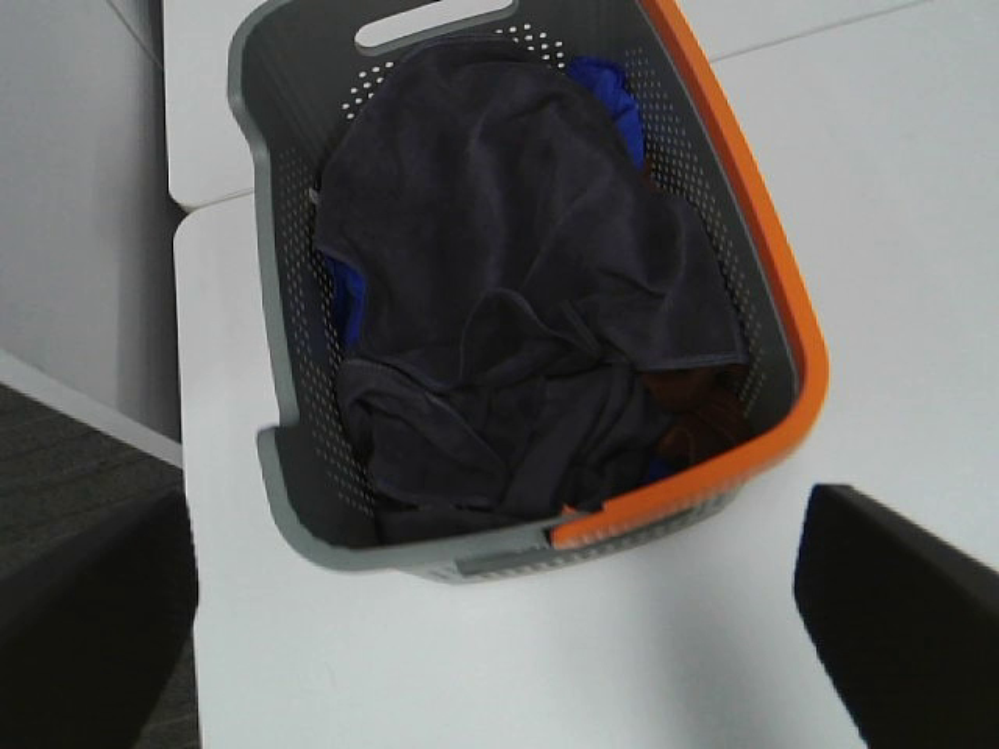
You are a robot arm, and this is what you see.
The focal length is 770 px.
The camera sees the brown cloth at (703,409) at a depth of 46.1 cm.
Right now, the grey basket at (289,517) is 24.6 cm from the gripper tips.
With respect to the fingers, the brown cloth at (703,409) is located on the right.
